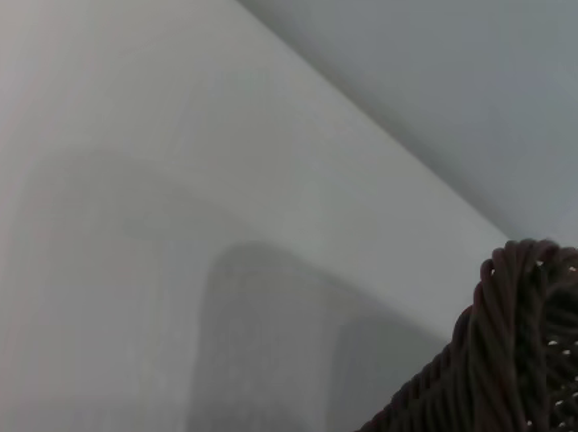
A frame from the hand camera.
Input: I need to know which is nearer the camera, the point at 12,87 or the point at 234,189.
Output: point at 12,87
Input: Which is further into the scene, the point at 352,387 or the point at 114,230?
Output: point at 352,387
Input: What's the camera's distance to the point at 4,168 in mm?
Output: 219
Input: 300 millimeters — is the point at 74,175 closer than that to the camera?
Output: yes
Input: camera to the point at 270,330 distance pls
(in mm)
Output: 264
